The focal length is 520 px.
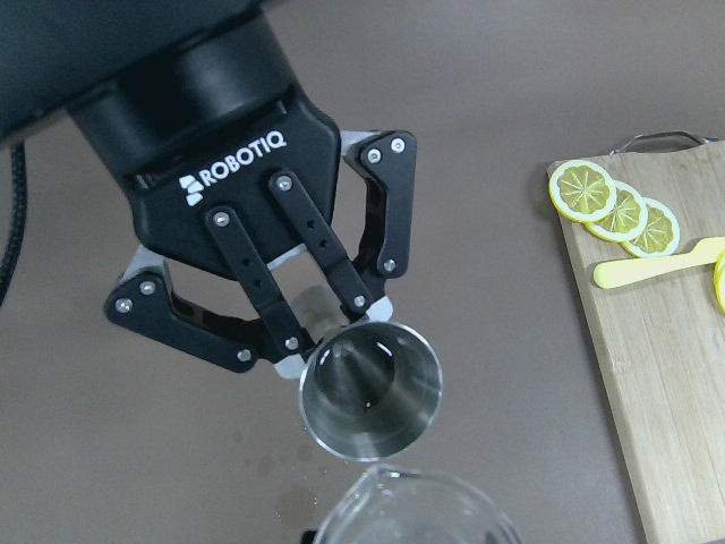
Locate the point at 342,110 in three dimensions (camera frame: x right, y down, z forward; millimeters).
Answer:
(-19, -146, 480)

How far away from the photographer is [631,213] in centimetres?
45.4

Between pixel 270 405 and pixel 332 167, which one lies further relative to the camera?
pixel 270 405

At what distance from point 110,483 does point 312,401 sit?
0.285m

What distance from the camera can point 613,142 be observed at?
499mm

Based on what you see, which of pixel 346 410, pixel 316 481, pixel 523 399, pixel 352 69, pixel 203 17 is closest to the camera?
pixel 203 17

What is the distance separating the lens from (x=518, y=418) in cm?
42.7

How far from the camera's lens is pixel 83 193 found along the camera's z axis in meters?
0.437

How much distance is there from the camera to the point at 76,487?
0.383m

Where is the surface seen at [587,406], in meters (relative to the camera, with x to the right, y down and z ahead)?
(0.186, 0.113, 0.436)

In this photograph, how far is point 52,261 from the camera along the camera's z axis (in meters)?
0.421

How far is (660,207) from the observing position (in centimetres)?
46.2

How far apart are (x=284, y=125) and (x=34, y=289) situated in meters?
0.325

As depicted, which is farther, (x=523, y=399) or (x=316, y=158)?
(x=523, y=399)

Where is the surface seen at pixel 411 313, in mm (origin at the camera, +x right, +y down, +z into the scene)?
(40, 36, 440)

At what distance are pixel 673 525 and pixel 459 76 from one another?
0.422m

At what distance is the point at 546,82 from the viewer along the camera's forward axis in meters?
0.509

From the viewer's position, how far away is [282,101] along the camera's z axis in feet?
0.626

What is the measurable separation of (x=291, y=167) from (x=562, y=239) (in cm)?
33.8

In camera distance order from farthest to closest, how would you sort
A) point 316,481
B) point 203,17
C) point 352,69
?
point 352,69 > point 316,481 > point 203,17

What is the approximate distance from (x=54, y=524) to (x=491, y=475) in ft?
1.070

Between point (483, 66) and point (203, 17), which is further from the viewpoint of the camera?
point (483, 66)

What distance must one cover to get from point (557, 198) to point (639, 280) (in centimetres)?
9.6
